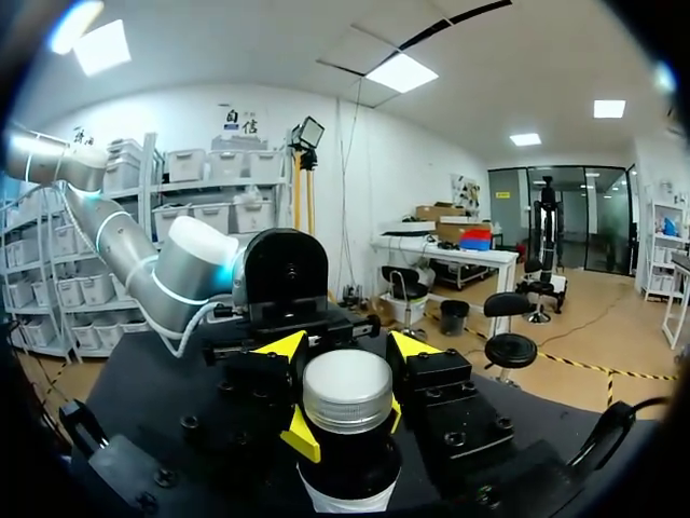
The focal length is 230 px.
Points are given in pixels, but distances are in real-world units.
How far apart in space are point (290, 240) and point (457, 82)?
2.851 meters

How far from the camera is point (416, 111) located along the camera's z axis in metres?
2.704

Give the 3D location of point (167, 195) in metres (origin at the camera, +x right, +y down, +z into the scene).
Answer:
(-1.578, -0.511, 1.448)

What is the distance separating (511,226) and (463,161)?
2.045 m

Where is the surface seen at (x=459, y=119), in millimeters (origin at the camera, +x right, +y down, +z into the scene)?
(1688, -2089, 2752)

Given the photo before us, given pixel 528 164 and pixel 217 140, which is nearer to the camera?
pixel 217 140

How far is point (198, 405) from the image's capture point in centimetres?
23.9

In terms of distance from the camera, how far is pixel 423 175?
3256 mm

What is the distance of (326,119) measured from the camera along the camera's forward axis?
91.54 inches

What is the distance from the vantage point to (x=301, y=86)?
2.031 m

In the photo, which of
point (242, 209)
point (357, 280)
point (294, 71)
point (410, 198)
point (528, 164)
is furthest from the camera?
point (528, 164)

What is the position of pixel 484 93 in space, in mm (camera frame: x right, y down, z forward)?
(1647, -1979, 1889)

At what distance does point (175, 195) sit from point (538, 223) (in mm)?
3914

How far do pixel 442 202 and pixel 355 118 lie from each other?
1.943 meters

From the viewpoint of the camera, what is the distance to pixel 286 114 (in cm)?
207.8

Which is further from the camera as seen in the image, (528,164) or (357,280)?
(528,164)

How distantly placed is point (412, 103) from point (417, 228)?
1.778 m

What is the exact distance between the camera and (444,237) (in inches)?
113.73

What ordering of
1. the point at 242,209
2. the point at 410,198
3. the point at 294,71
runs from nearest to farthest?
the point at 242,209, the point at 294,71, the point at 410,198

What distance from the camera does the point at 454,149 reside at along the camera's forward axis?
3734 millimetres

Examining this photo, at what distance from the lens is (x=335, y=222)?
2533 mm

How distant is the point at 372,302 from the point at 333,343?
2177mm

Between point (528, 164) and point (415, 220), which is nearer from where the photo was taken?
point (415, 220)
